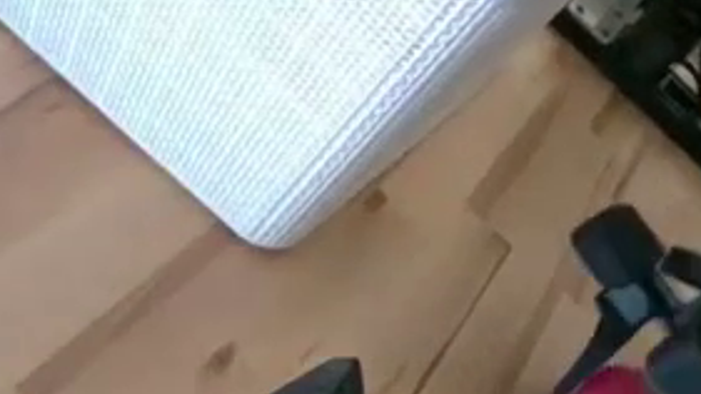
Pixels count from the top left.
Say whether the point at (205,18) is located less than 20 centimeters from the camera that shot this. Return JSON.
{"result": false}
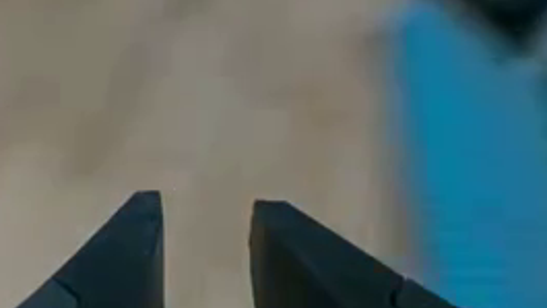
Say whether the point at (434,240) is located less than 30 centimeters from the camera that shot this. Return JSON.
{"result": false}
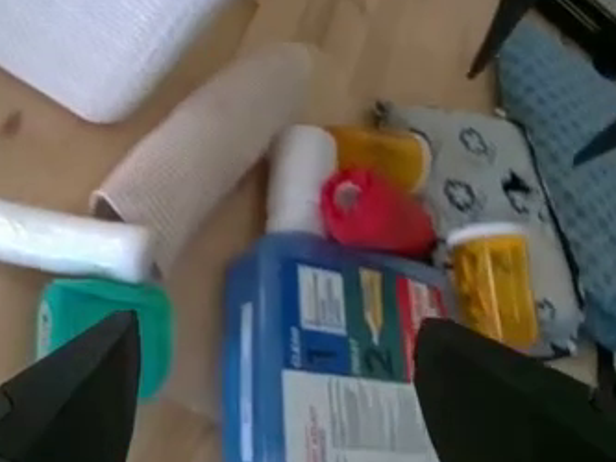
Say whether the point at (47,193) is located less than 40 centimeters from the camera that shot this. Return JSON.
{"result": true}
